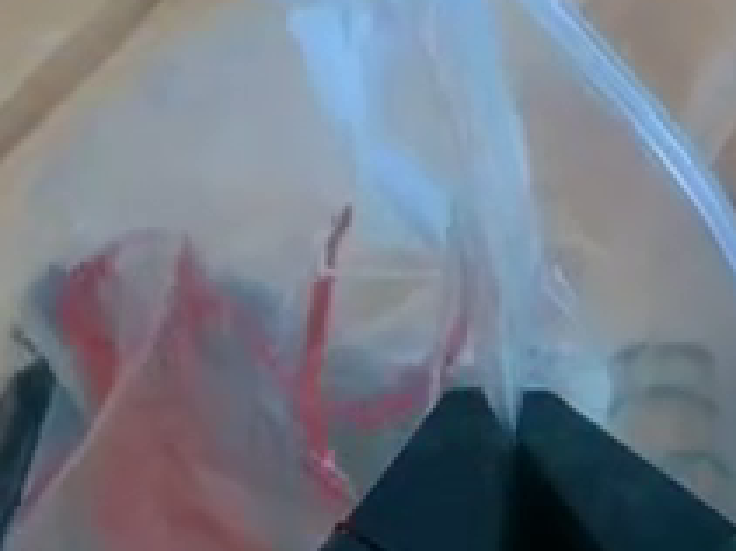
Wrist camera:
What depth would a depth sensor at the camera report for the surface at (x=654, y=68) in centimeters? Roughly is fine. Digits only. 39
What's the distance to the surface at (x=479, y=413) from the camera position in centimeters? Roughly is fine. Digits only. 10
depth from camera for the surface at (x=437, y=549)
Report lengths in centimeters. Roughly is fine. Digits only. 7
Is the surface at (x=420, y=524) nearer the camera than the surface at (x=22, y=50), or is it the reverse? surface at (x=420, y=524)
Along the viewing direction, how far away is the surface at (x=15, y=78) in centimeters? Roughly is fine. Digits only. 34
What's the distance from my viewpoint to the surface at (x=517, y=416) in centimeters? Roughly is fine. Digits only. 10
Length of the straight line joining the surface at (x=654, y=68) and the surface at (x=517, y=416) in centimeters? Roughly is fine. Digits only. 32
